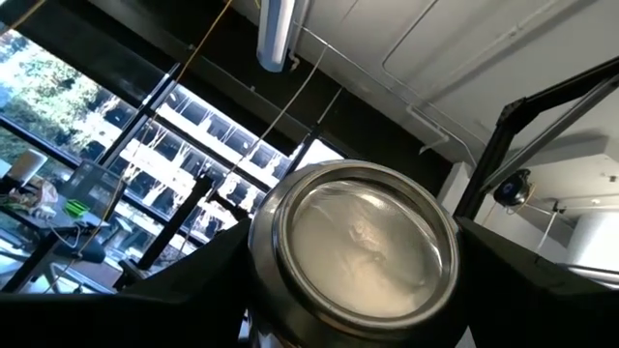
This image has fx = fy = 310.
pixel (x=36, y=85) rearward offset from pixel (x=523, y=17) = 3 ft
farther one between pixel (x=32, y=256) and pixel (x=410, y=84) = pixel (x=410, y=84)
Distance (pixel (x=523, y=17), pixel (x=401, y=132)) = 6 ft
dist pixel (x=36, y=85) to pixel (x=428, y=230) = 14 ft
